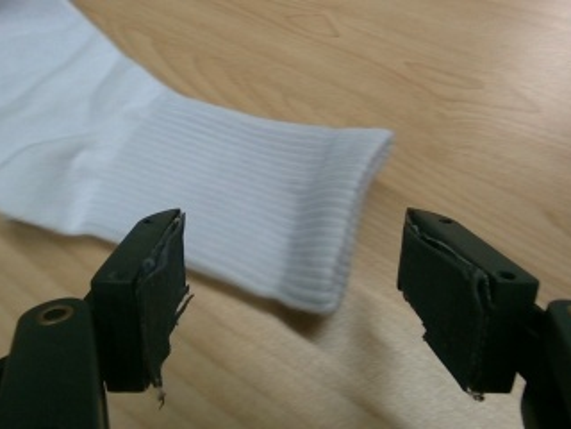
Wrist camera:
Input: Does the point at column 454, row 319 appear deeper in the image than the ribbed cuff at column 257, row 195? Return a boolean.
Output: False
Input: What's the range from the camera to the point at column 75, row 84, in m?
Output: About 0.18 meters
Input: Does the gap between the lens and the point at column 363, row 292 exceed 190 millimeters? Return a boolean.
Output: False
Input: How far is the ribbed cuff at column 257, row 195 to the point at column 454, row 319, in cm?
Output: About 8 centimeters
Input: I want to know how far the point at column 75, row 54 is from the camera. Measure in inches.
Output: About 7 inches
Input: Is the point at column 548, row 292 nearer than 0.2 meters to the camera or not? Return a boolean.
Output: True
